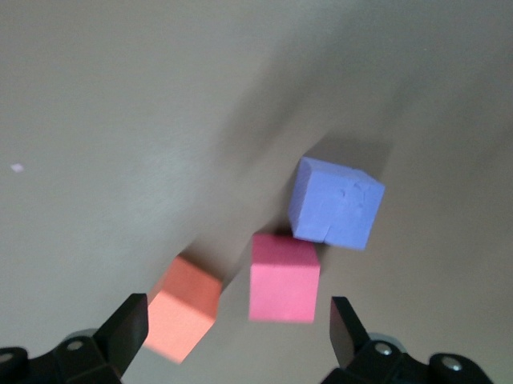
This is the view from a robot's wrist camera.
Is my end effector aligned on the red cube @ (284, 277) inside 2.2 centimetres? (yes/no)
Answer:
No
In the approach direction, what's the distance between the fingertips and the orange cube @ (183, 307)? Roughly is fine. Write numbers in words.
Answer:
Eleven centimetres
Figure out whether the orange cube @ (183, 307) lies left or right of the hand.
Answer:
Left
